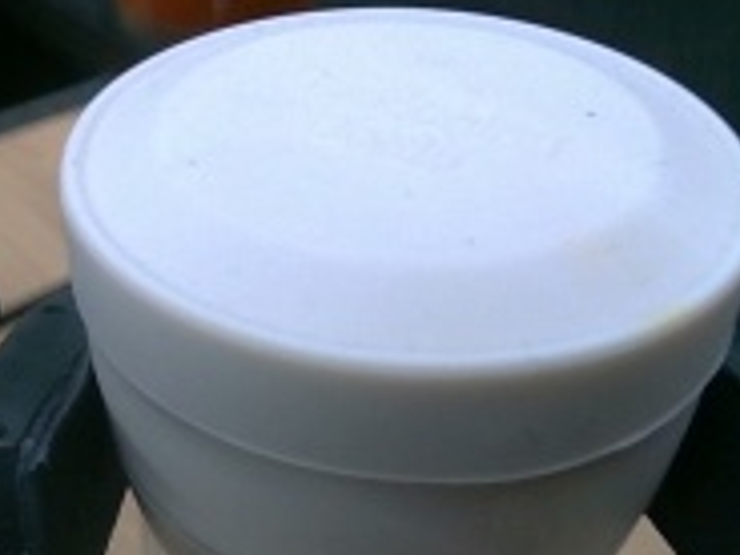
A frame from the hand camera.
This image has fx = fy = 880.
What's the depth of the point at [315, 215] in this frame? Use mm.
The point at [315, 215] has a depth from the camera of 65mm.
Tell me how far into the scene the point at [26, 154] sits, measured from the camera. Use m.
The camera is separated from the point at [26, 154] by 0.526m.
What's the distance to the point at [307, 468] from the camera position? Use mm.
From the lens, the point at [307, 468] is about 62mm away.
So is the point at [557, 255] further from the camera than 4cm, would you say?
Yes.
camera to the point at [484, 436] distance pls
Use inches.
Seen from the camera, the point at [484, 436] lies at a depth of 2.3in.
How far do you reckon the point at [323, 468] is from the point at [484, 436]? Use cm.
Measured in 3D, the distance from the point at [323, 468] to the point at [484, 436] is 1.1cm.
